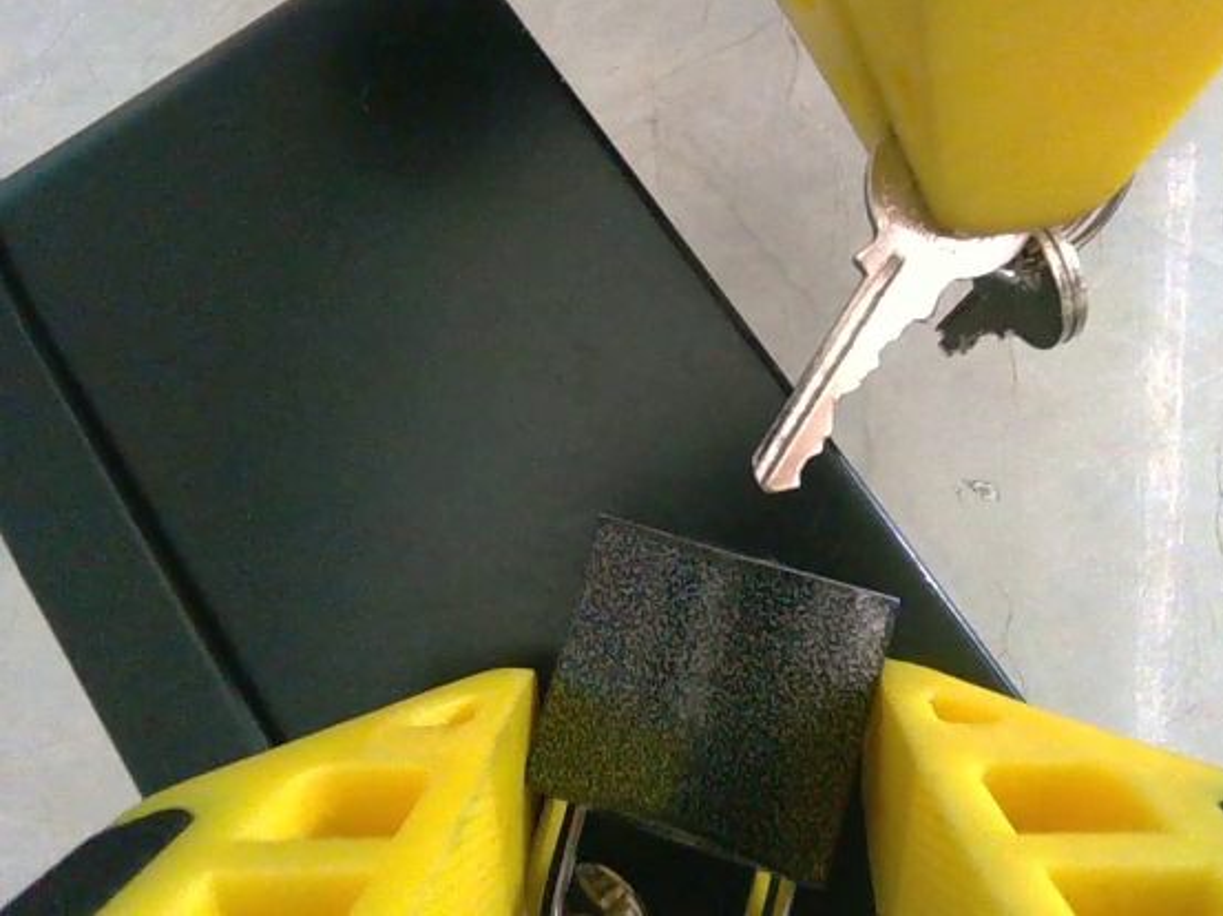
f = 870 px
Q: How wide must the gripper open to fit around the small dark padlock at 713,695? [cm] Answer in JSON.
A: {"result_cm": 3.0}
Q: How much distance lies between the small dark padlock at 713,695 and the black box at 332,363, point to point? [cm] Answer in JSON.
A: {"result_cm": 5.7}
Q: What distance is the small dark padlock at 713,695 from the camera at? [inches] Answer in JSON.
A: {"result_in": 3.2}
